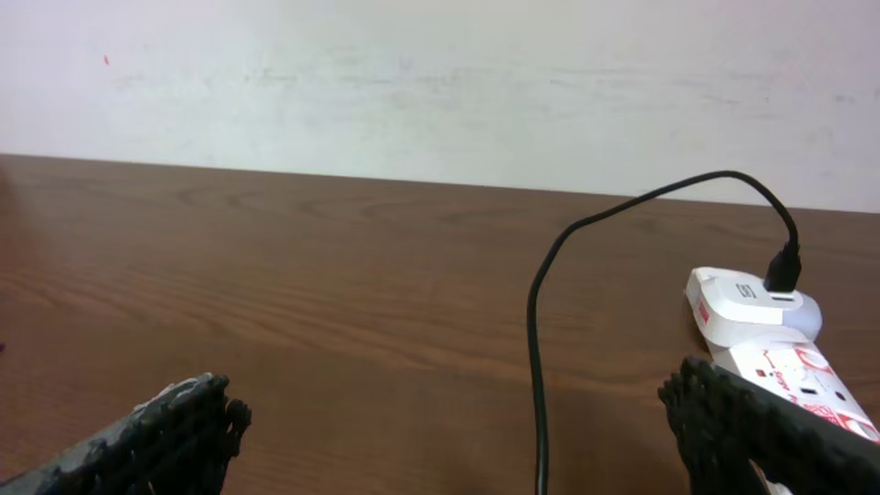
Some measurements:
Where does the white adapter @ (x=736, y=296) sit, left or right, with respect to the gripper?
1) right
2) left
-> 1
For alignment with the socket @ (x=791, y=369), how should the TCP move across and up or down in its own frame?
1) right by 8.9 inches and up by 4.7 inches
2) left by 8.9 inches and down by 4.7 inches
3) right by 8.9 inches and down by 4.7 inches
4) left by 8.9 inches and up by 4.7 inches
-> 3
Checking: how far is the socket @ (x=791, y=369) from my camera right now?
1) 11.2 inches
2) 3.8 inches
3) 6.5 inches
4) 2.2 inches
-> 1
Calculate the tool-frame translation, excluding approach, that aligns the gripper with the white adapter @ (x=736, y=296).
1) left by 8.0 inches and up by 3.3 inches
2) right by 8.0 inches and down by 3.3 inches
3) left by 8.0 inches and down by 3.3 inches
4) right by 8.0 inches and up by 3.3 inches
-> 2
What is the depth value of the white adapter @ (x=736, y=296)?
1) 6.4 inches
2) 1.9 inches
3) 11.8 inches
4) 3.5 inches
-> 3
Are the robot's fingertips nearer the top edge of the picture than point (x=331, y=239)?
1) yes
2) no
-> 2
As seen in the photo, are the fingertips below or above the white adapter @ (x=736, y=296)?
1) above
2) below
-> 2
